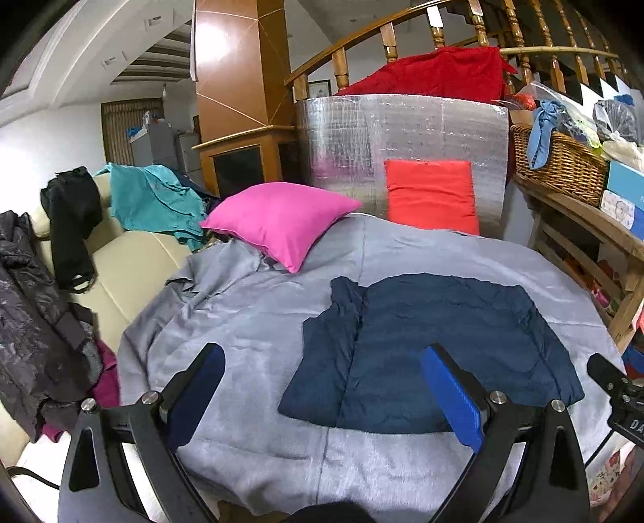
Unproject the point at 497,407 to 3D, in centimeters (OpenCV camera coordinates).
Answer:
(6.0, 4.5, 5.9)

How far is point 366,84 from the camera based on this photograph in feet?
2.76

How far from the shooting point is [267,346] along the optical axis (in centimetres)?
44.5

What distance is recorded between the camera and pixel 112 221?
542mm

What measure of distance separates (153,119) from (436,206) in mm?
4283

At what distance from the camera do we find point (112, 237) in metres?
0.55

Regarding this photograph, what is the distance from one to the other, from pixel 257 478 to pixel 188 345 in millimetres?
316

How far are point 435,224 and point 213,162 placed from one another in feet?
3.34

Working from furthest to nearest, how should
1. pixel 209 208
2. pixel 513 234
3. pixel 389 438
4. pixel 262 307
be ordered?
1. pixel 513 234
2. pixel 209 208
3. pixel 262 307
4. pixel 389 438

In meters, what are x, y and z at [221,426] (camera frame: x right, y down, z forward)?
(-0.155, 0.234, 0.308)

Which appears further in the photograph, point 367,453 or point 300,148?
point 300,148

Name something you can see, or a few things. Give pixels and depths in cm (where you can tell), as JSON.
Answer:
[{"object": "teal garment", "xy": [157, 201], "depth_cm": 70.3}, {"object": "cream sofa", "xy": [121, 274], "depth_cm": 50.4}, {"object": "dark coat", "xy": [28, 322]}, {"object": "black garment", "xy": [69, 217]}]

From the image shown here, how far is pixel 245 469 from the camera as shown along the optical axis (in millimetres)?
254

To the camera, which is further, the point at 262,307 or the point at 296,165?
the point at 296,165

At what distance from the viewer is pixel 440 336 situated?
1.078ft

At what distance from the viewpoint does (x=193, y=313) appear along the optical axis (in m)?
0.57

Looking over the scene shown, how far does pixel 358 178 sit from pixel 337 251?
0.55m

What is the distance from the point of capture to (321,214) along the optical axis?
0.71 m
